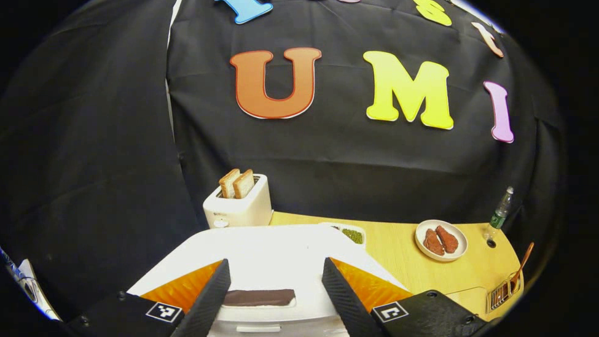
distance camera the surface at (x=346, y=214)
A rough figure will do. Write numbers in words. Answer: Sixty-eight centimetres
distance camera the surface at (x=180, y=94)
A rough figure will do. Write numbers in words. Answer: Fifty-six centimetres
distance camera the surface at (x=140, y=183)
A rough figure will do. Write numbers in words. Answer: Fifty centimetres
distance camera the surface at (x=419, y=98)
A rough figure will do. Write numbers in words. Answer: Fifty-two centimetres
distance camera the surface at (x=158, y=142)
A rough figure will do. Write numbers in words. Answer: Fifty-five centimetres
